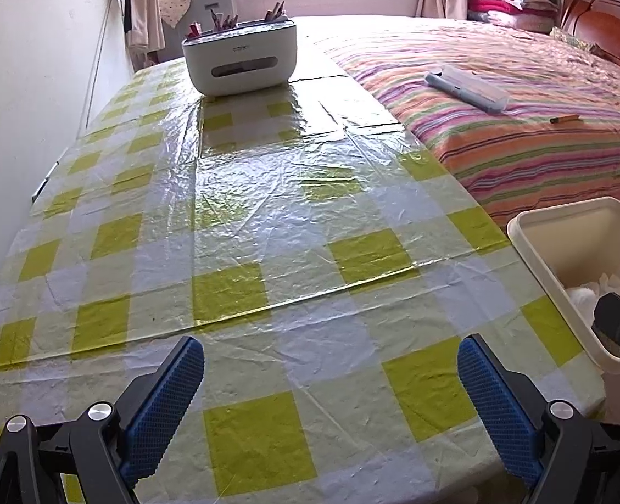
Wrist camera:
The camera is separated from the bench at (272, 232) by 29.1 cm.
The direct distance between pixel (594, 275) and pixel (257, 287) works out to 42.7 cm.
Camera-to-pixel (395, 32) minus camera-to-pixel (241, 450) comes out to 77.2 cm.
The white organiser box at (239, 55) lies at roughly 48.5 cm from the camera.
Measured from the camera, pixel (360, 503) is 13.9 cm away.
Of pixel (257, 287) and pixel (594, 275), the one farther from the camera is pixel (594, 275).
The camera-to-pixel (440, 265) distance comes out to 24.9 cm.
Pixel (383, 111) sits 46.5 cm from the camera.
